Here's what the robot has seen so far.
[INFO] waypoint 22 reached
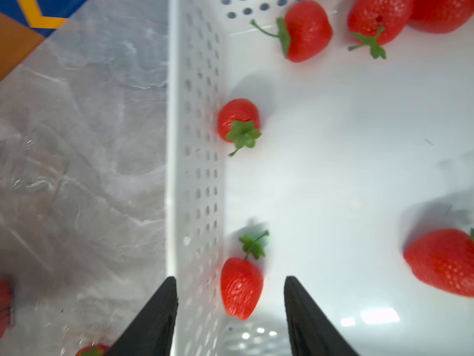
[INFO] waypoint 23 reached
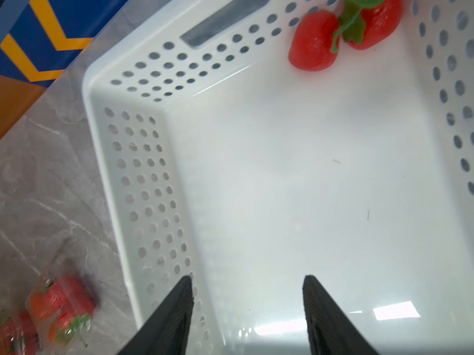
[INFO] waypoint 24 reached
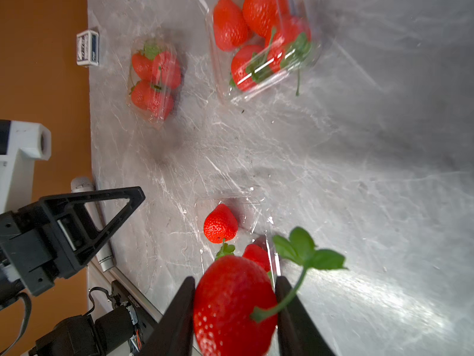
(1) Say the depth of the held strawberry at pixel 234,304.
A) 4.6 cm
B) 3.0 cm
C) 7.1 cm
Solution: C
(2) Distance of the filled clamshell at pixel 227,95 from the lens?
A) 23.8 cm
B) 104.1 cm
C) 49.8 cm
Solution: A
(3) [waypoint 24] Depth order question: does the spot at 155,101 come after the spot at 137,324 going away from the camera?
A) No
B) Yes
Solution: A
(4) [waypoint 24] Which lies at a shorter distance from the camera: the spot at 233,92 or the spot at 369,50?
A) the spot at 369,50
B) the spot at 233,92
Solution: A
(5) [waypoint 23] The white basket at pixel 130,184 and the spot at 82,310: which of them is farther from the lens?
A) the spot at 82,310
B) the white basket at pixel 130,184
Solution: A
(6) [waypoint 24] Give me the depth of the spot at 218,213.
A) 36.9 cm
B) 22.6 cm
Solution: B
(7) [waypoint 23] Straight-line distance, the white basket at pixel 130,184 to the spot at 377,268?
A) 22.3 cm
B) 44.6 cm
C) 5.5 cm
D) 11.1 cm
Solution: A
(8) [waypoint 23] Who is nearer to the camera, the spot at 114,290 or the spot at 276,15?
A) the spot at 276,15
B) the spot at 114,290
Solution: A
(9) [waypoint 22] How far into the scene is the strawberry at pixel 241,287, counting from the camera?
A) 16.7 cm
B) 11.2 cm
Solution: A
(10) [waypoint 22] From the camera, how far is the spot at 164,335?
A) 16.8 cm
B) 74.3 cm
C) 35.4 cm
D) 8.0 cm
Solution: D
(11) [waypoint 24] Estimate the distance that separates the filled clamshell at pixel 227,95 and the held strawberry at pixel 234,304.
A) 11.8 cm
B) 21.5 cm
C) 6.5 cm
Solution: B
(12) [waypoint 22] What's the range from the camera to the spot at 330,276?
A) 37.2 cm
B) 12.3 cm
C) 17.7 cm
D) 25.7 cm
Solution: C
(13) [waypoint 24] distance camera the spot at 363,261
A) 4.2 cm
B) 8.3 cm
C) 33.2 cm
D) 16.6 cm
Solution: D
